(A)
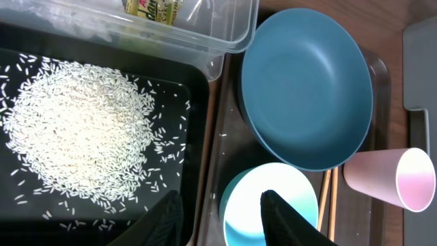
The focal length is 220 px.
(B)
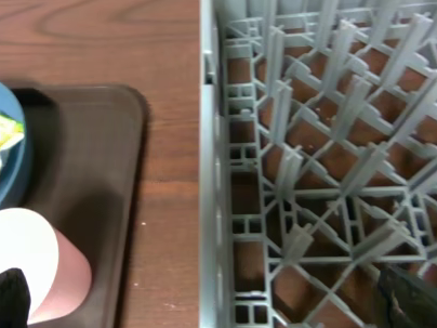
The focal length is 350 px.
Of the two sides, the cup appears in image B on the left.
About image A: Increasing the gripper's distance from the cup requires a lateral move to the left.
